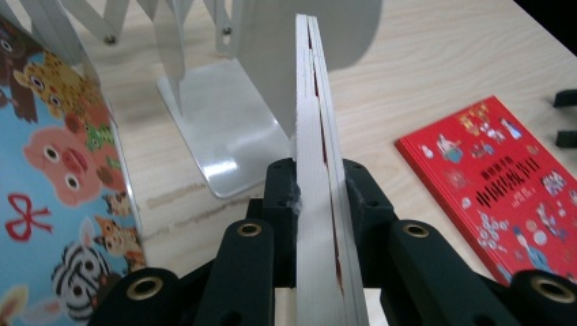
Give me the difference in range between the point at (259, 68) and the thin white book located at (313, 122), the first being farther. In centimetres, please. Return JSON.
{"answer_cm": 15.9}
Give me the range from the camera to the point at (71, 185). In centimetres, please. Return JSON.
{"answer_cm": 16.2}
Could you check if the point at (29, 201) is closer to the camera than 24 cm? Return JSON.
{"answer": true}
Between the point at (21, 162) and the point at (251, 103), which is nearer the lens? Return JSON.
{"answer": "point at (21, 162)"}
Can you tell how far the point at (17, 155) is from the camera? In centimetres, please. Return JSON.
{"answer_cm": 13.7}
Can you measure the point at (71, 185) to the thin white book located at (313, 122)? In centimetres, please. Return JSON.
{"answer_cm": 14.0}
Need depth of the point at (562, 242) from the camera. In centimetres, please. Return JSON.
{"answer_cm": 27.6}
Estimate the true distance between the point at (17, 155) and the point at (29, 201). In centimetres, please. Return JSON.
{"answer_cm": 2.4}
